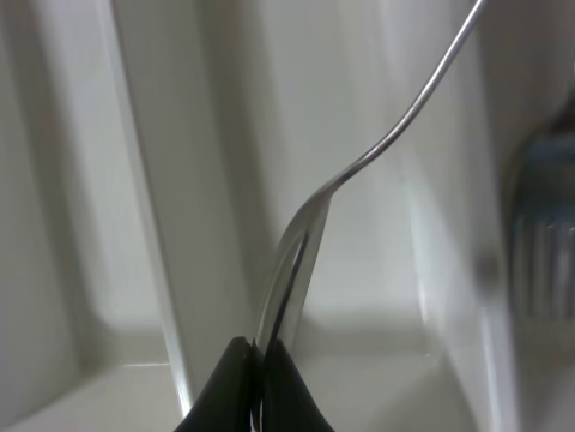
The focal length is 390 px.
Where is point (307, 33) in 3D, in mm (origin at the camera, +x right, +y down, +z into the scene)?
(8, -74, 158)

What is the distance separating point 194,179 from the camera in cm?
16.2

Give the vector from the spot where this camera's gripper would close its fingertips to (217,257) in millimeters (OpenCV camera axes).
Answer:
(-22, -17, 71)

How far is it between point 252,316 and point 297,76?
4.09 inches

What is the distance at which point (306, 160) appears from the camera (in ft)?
0.538

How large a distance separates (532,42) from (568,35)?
1.1 cm

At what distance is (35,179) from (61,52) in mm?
64

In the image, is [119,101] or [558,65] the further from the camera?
[119,101]

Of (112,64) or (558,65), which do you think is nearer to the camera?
(558,65)

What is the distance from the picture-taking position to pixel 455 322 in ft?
0.518

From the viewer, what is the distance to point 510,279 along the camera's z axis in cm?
15.5

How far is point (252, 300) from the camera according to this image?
0.565 ft

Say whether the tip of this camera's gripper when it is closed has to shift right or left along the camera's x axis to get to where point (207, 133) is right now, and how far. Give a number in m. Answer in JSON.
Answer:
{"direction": "left", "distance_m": 0.027}

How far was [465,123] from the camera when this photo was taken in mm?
151

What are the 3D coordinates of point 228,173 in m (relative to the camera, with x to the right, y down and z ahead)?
(-0.027, -0.019, 0.171)

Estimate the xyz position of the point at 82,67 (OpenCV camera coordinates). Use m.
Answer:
(-0.099, -0.071, 0.178)

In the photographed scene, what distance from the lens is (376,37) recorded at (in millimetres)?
153

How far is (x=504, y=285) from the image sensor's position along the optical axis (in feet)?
0.508

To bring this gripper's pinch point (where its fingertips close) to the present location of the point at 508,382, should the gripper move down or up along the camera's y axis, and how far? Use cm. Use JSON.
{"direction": "down", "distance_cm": 3.0}

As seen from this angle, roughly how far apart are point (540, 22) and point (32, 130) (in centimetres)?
22.0

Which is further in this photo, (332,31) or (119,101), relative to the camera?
(119,101)

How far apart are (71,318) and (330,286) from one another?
5.23 inches

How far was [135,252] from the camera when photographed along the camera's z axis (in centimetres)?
18.5

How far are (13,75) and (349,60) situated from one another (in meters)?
0.161

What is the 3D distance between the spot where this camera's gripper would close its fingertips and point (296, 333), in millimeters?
81
